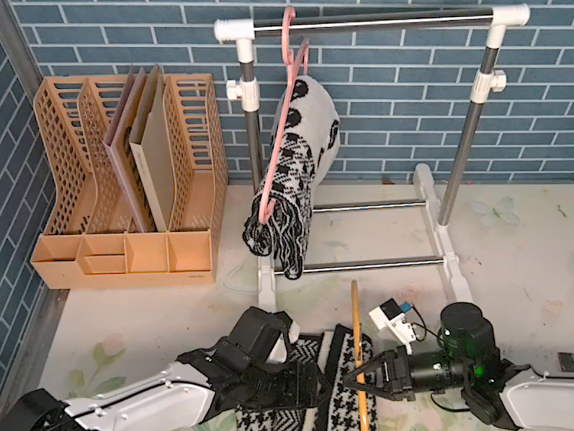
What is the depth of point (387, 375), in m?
0.773
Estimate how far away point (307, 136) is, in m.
0.860
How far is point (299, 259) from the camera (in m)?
0.909
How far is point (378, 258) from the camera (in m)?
1.095
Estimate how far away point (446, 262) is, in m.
1.049
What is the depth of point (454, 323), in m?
0.714
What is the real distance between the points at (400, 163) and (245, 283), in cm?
45.7
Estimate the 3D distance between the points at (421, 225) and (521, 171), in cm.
30.6
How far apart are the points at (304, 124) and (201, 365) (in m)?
0.425
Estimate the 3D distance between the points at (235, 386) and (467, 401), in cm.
31.7
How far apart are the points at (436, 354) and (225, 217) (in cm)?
58.1
